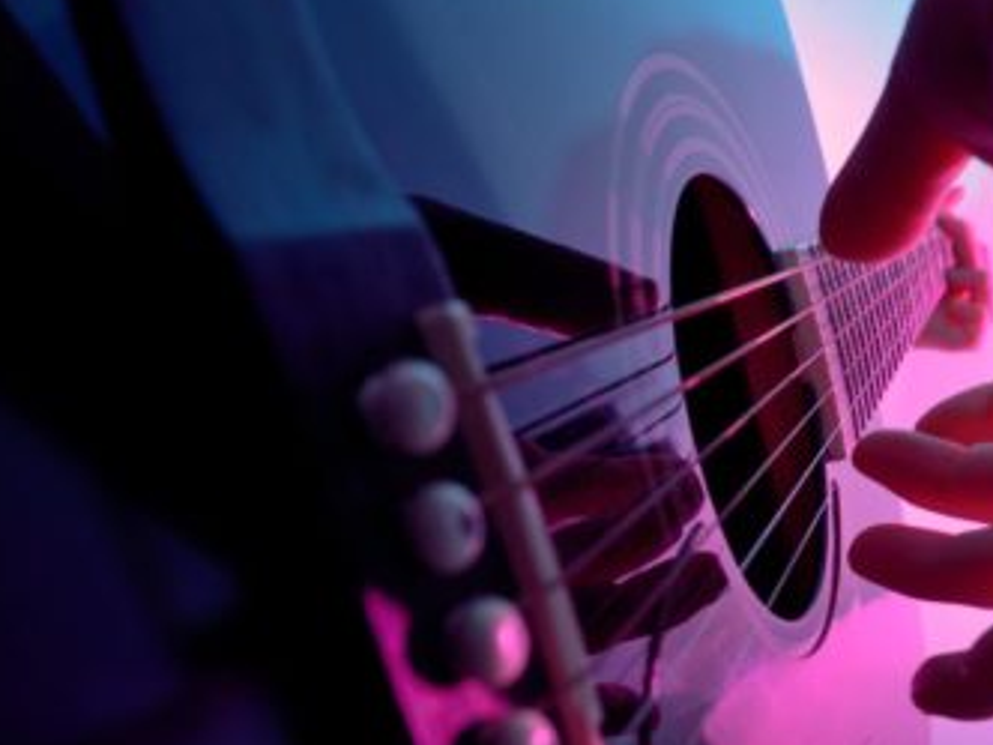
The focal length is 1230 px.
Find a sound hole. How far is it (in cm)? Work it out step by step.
Location: (752, 402)
Endpoints: (701, 178), (797, 617)
Apparent size = √((797 − 701)² + (617 − 178)²) = 449 px
True size ≈ 10.5 cm
Depth = focal length × true size / apparent size = 1230 × 10.5 / 449 = 28.8 cm
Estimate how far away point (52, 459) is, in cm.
12.7
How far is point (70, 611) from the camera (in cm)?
12.6
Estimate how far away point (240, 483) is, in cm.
12.7
